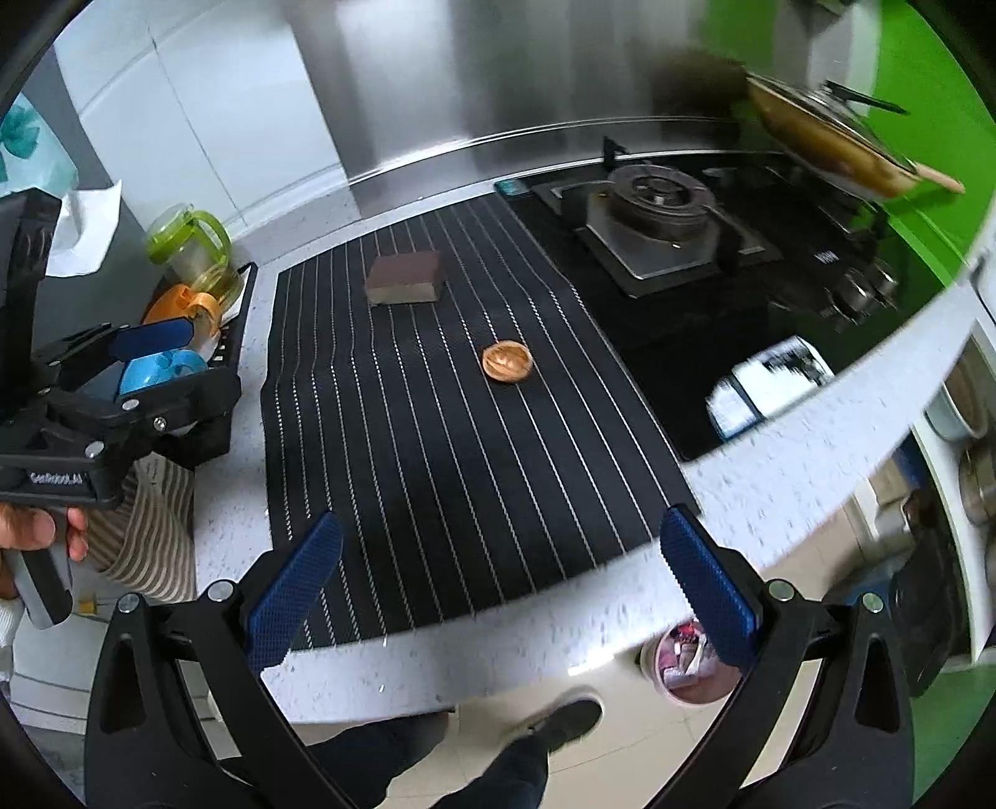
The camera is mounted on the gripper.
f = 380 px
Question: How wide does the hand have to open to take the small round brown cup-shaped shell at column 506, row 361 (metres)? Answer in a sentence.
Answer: The width across the small round brown cup-shaped shell at column 506, row 361 works out to 0.038 m.

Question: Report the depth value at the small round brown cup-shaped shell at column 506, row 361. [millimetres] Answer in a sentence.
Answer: In this image, the depth of the small round brown cup-shaped shell at column 506, row 361 is roughly 282 mm.

